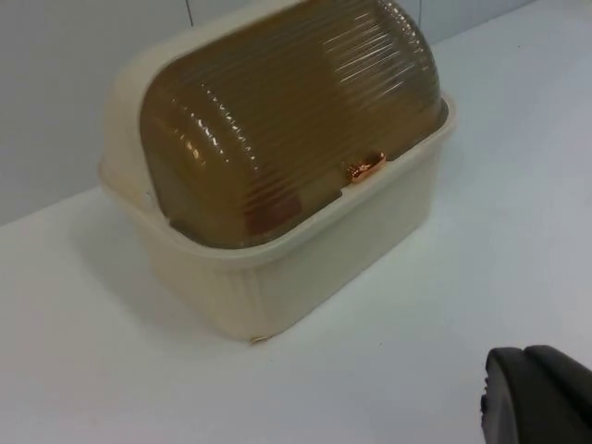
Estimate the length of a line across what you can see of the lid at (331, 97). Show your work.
Physical span ≈ 29.8 cm
Edge pixels: (152, 182), (430, 52)
Span in pixels = √((430 - 152)² + (182 - 52)²) = 307 px
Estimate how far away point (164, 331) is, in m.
0.57
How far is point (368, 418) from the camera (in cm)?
47.5
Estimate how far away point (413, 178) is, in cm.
57.8
